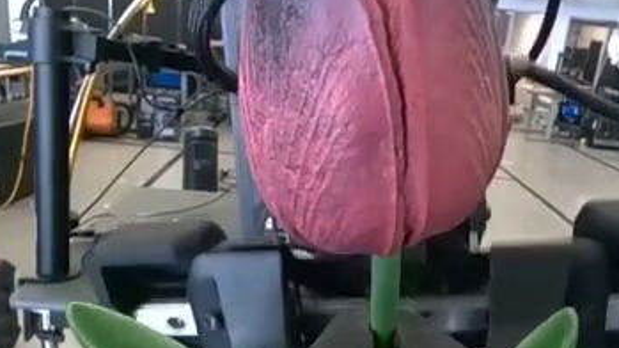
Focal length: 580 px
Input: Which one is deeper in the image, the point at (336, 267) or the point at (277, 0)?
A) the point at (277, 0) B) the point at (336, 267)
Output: B
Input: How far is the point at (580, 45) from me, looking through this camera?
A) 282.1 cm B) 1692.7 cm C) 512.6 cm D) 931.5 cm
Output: C
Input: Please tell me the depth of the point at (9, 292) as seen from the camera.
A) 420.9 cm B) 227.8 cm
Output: B
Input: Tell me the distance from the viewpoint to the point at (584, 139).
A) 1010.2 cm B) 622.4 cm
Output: B
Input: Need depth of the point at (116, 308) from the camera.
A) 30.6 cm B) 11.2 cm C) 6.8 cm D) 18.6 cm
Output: D
